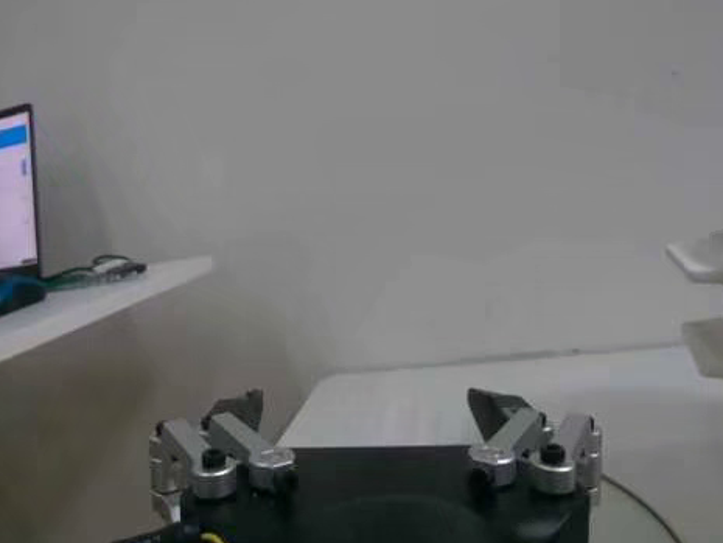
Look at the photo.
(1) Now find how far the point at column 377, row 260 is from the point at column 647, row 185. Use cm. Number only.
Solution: 34.5
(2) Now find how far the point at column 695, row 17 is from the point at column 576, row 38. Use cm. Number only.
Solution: 12.1
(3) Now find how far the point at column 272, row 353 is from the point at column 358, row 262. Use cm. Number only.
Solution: 20.1
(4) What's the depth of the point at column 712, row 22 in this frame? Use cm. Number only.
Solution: 57.3
